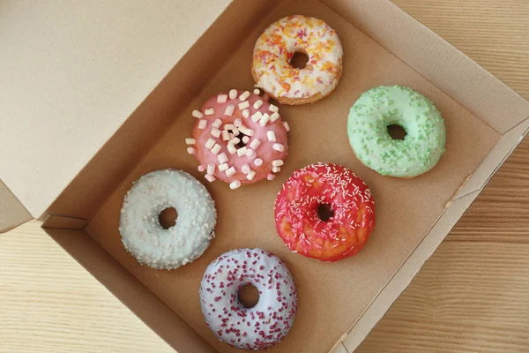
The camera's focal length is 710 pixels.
Operator: Checking: how far is the pale blue glazed donut near (150, 227) from my camera right now?
Robot: 61.3 centimetres
Operator: Work out how far the orange sprinkled donut near (324, 212) is from the camera's viewpoint.
Robot: 63.7 centimetres
Operator: For this image, determine the depth of the glazed donut top near (284, 51).
Robot: 62.4 centimetres
Operator: Depth reading at the donut near (239, 138)?
Robot: 62.3 centimetres
Operator: Let me know the depth of the spot at pixel (182, 130).
Robot: 63.6 centimetres
Operator: Which of the two, the green glazed donut near (404, 116) or the spot at pixel (18, 197), is further from the camera?
Robot: the green glazed donut near (404, 116)
Operator: camera to the spot at pixel (219, 67) distance pls
Robot: 64.0 centimetres
